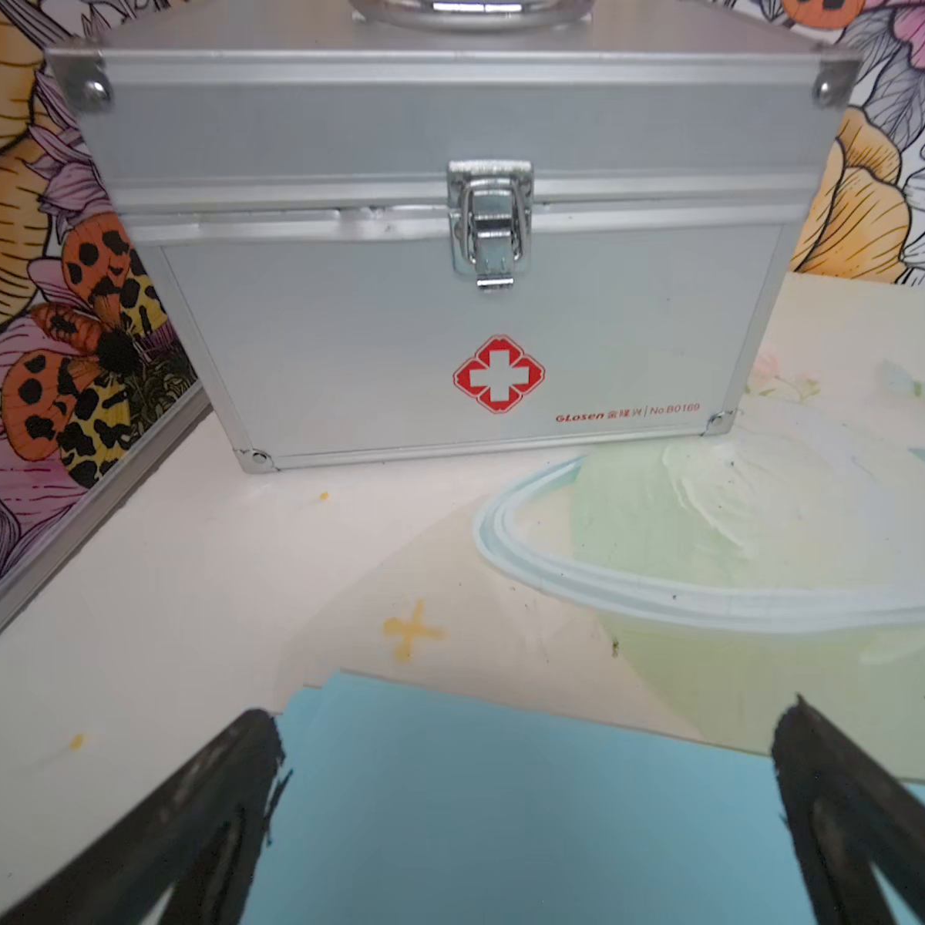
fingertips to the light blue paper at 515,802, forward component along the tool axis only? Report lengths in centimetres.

3.3 centimetres.

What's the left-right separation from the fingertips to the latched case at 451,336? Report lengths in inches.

Left 1.3 inches.

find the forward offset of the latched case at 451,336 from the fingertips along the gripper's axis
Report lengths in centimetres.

14.1 centimetres.

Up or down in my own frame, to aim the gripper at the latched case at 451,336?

Up.

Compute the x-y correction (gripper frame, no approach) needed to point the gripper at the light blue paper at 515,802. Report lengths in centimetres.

Left 0.6 centimetres, down 7.4 centimetres.

